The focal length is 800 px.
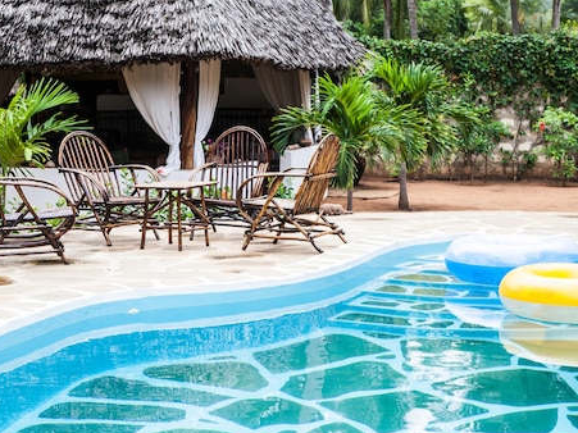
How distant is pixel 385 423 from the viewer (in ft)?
10.9

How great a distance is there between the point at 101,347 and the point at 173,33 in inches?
207

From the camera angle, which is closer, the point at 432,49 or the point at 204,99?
the point at 204,99

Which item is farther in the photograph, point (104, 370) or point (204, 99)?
point (204, 99)

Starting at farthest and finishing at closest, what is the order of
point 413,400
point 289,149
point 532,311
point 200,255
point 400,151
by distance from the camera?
point 289,149 > point 400,151 > point 200,255 > point 532,311 > point 413,400

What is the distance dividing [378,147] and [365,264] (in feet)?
9.68

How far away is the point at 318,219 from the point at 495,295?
6.89ft

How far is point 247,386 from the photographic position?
380cm

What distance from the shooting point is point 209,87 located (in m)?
9.87

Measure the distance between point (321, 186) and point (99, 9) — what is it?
4.45m

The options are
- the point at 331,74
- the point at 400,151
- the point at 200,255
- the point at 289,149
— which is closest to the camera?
the point at 200,255

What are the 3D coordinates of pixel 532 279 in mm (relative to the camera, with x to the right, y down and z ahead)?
(1463, 381, 4775)

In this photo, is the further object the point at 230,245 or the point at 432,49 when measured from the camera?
the point at 432,49

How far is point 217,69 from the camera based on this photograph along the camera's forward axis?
9948mm

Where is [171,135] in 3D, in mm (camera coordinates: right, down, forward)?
(-1391, -961, 9586)

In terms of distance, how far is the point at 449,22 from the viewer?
2743 centimetres

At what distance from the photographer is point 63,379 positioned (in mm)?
3895

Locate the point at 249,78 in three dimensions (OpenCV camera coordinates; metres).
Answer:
(-0.72, -2.50, 14.68)

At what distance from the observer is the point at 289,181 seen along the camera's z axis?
33.8ft

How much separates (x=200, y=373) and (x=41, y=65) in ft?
21.7

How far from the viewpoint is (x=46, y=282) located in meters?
5.31

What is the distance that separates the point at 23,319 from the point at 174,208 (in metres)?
4.53

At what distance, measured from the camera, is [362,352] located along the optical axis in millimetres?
4308
